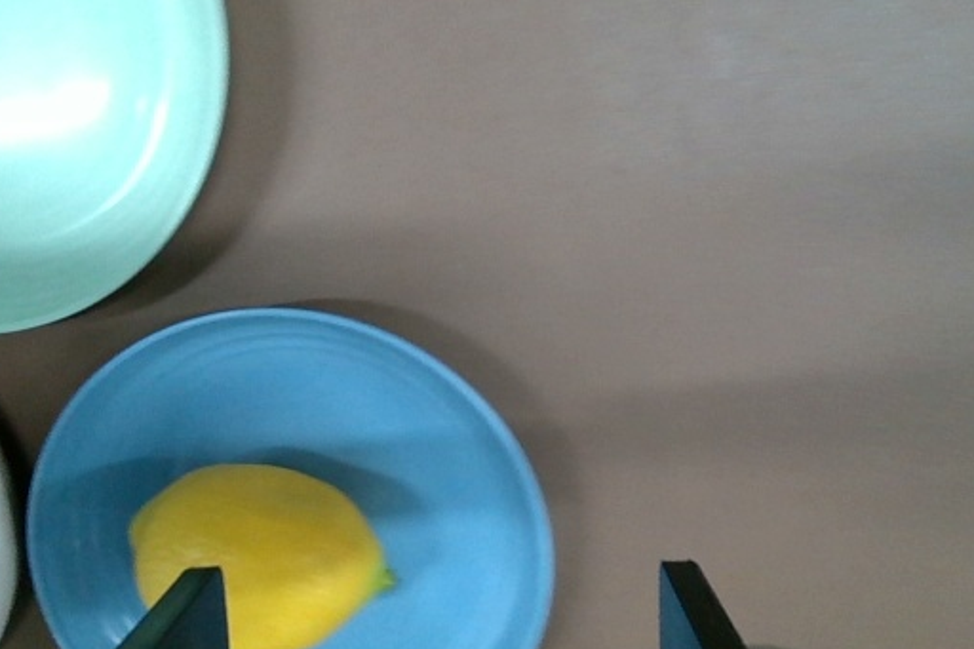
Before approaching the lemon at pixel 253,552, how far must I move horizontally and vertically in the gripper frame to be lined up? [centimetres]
6.7 centimetres to the left / 3.0 centimetres down
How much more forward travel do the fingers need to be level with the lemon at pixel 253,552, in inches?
Roughly 2.9 inches
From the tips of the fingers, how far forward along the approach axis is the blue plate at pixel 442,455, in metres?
Roughly 0.112 metres
